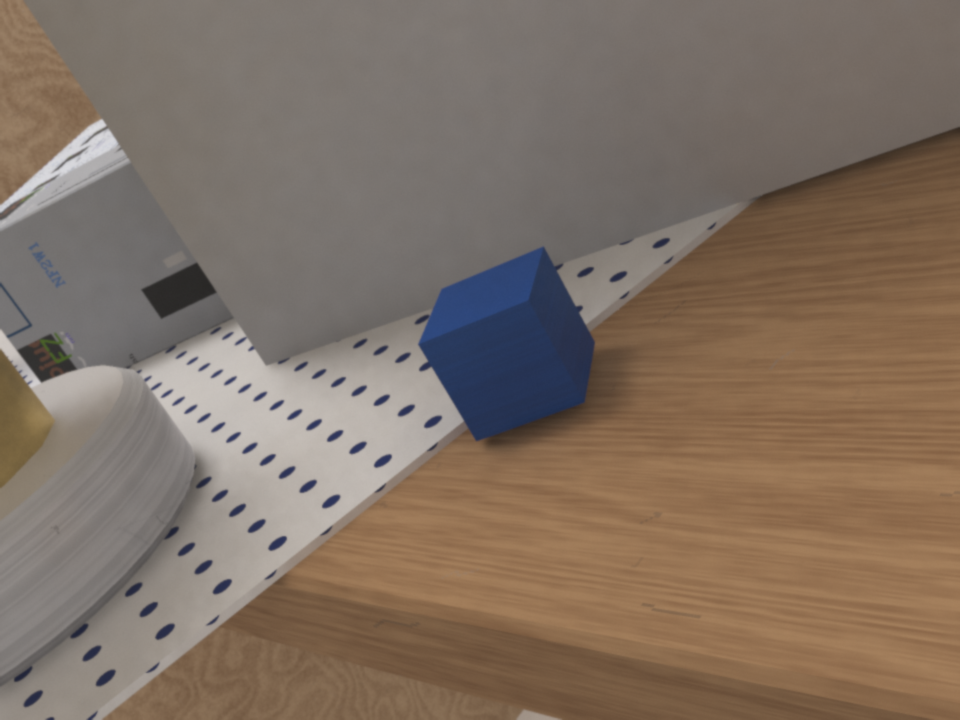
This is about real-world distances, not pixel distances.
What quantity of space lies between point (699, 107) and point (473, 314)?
93 millimetres

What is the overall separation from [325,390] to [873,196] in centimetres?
16.6

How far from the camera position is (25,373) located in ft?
1.935

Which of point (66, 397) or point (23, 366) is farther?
point (23, 366)

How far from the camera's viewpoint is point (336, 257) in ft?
1.274

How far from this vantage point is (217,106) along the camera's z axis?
37.1 cm

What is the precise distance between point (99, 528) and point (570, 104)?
167 mm

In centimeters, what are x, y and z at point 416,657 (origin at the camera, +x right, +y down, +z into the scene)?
(-1.4, 6.4, 26.8)

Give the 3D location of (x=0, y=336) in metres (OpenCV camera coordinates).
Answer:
(-0.269, -0.013, 0.699)

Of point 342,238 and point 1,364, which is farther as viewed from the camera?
point 342,238

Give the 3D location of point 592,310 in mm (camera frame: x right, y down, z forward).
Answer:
(30, -13, 327)

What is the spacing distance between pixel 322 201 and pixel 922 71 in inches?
6.86

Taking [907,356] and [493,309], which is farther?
[493,309]

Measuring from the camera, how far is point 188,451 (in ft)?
1.196

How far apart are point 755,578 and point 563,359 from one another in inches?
3.45

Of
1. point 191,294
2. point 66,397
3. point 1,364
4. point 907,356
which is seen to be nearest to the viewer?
point 907,356

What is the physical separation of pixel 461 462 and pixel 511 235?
9.4cm

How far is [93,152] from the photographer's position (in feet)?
2.154

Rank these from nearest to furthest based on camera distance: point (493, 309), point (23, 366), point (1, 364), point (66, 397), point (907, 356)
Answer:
point (907, 356), point (493, 309), point (1, 364), point (66, 397), point (23, 366)

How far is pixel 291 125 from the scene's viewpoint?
0.367 m

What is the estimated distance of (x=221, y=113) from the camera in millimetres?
372

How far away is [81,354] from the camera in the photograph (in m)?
0.506

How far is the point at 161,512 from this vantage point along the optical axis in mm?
335
